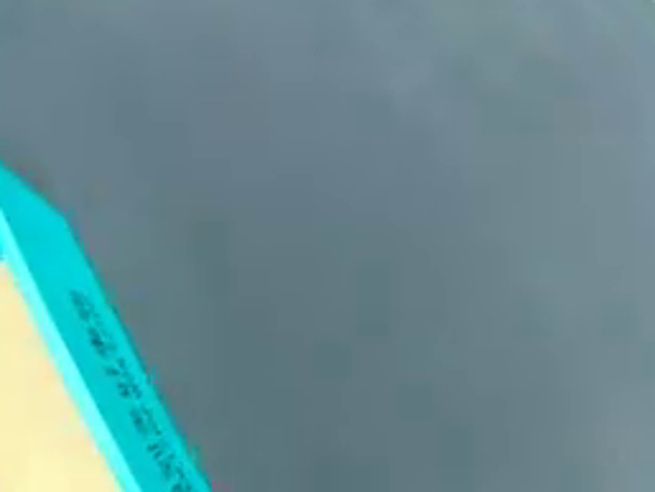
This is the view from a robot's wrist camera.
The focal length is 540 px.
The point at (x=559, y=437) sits 36 cm from the camera.
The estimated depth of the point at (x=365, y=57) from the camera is 42 cm.
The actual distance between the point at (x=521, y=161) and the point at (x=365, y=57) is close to 15 cm.
